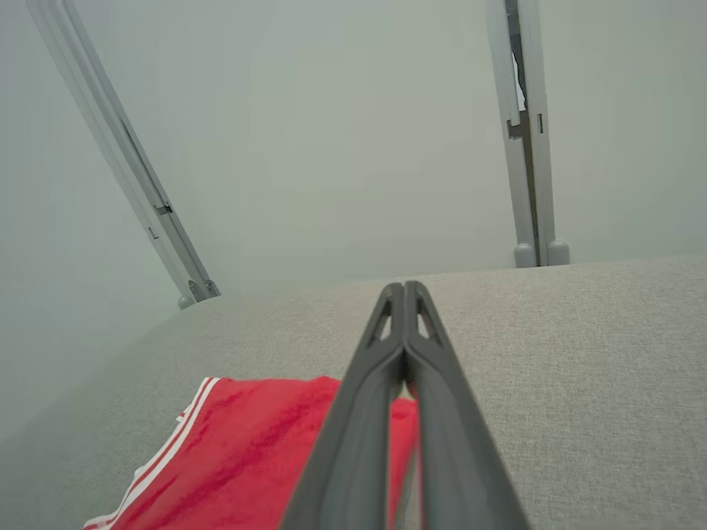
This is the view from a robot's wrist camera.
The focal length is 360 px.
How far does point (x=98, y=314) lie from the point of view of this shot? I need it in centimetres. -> 93.7
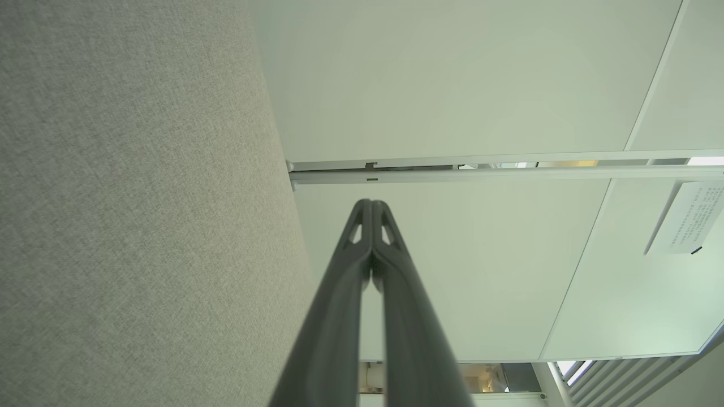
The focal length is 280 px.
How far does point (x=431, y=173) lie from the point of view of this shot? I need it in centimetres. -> 86.0
